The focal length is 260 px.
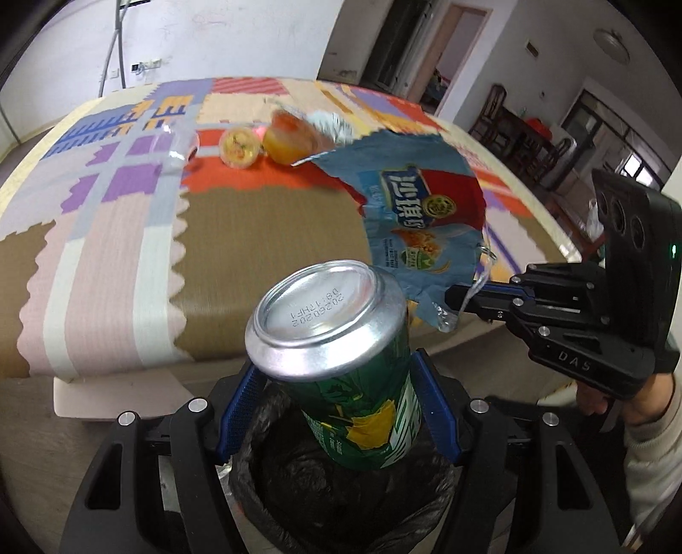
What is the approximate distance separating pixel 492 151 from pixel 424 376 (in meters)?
3.814

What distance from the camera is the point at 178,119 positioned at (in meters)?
0.285

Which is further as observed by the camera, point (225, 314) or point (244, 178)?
point (244, 178)

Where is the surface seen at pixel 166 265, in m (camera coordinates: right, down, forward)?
(-0.123, -0.016, 0.158)

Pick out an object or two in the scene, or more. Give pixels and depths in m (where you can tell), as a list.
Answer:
- black bag [341, 503]: 0.287 m
- clear plastic cup [179, 147]
- orange cup [286, 145]: 0.239 m
- green drink can [341, 354]: 0.073 m
- yellow jelly cup [240, 147]: 0.229 m

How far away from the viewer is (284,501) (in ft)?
0.813

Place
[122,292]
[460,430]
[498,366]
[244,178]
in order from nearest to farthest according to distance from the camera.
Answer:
[460,430] → [122,292] → [244,178] → [498,366]

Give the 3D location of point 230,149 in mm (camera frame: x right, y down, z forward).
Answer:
(-114, -144, 230)

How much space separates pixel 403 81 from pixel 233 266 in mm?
4383

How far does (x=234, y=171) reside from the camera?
0.238 m

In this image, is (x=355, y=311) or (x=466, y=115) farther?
(x=466, y=115)

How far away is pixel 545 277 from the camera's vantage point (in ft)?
0.473

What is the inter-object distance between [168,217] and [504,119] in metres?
4.021

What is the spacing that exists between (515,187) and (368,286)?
731 millimetres

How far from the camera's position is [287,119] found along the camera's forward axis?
231 mm

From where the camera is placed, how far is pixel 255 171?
0.811ft

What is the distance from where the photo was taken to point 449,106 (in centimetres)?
256.8

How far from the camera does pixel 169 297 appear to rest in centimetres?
14.6
